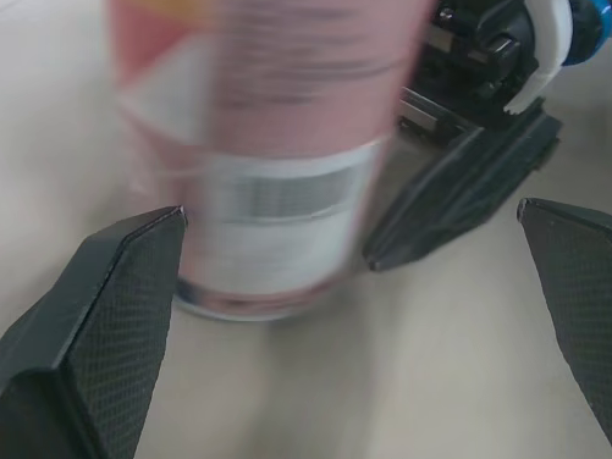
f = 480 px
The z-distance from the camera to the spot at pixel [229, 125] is 0.090 m.
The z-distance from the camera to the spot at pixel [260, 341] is 0.138 m.
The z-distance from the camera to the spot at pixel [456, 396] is 0.135 m.
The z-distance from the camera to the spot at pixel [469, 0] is 0.140 m.
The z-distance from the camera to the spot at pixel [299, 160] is 0.096 m.
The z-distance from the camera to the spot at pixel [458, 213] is 0.137 m.
